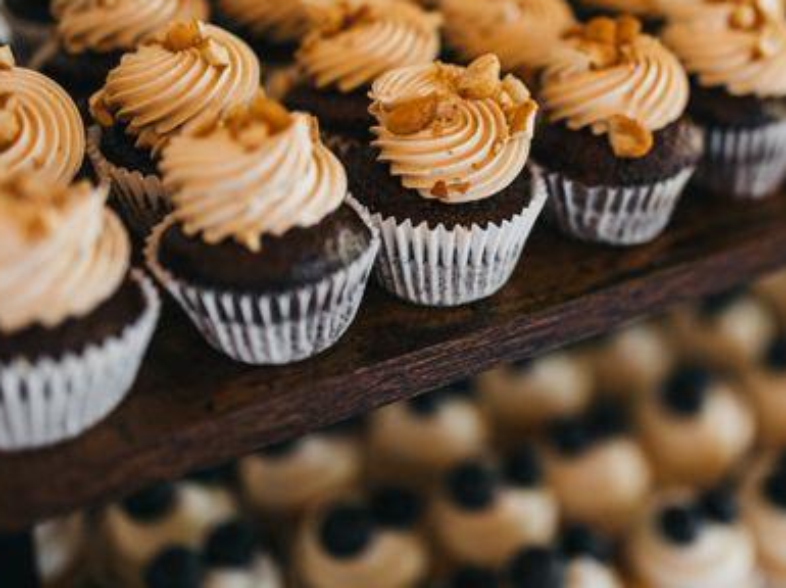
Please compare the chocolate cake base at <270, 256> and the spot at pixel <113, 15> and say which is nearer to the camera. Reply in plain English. The chocolate cake base at <270, 256>, by the look of it.
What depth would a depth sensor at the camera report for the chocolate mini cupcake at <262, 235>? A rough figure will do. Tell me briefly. 40 cm or so.
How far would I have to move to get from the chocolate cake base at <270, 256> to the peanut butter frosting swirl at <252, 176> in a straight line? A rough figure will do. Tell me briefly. Roughly 2 cm in a straight line.
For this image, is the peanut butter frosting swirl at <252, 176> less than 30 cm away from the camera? No
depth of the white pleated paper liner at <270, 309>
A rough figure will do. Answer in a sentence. The white pleated paper liner at <270, 309> sits about 40 cm away.
